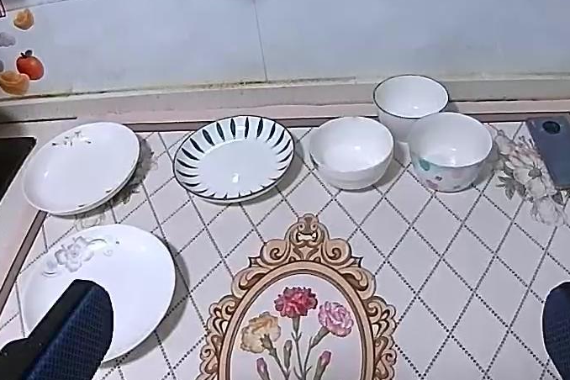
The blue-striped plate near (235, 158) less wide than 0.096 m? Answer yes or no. No
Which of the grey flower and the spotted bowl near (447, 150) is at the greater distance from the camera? spotted bowl
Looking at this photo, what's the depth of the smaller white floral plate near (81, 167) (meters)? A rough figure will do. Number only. 0.80
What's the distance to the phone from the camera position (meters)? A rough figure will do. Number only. 0.75
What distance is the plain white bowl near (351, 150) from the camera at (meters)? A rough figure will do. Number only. 0.75
